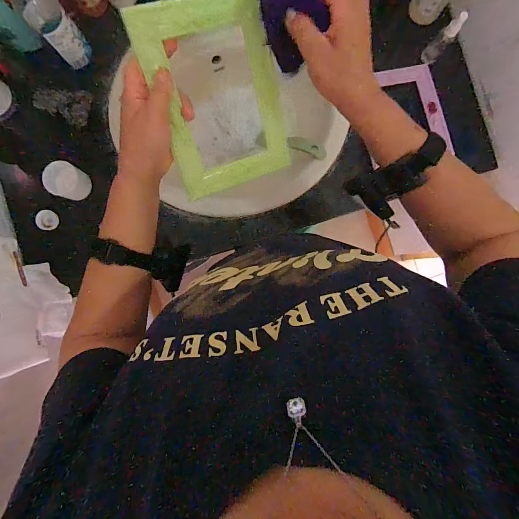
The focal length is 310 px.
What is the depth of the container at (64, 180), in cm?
58.8
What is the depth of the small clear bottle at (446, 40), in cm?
58.7
